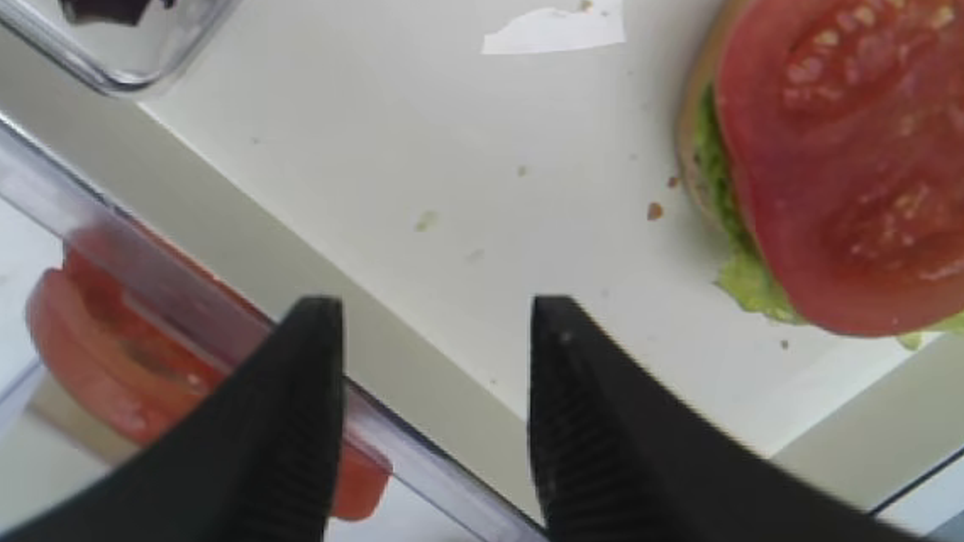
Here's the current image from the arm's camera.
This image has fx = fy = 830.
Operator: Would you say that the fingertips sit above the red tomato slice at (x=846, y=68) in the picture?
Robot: no
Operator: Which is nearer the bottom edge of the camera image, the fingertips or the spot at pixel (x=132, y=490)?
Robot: the spot at pixel (x=132, y=490)
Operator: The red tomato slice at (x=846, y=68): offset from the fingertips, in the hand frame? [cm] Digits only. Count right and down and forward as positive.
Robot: [8, -3, 5]
